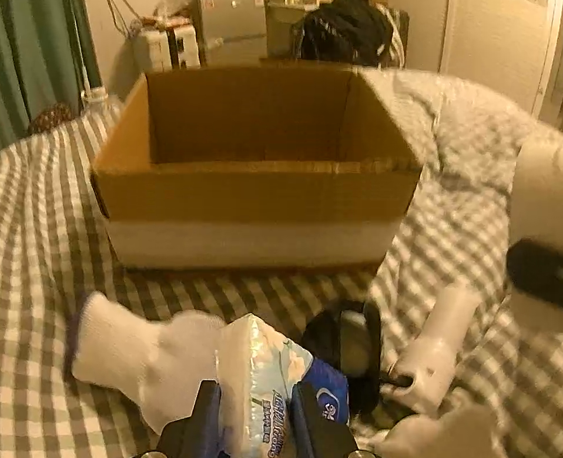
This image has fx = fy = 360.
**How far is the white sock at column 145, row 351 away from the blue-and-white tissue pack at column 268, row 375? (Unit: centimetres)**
roughly 11.6 centimetres

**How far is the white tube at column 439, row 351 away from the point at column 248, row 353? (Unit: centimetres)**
roughly 17.9 centimetres

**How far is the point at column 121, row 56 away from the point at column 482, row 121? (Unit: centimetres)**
roughly 209.6 centimetres

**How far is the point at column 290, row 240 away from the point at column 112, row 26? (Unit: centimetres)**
roughly 219.1 centimetres

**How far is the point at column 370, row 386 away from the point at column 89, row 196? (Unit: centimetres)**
roughly 31.4 centimetres

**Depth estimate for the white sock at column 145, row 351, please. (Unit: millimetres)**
That's 190 millimetres.

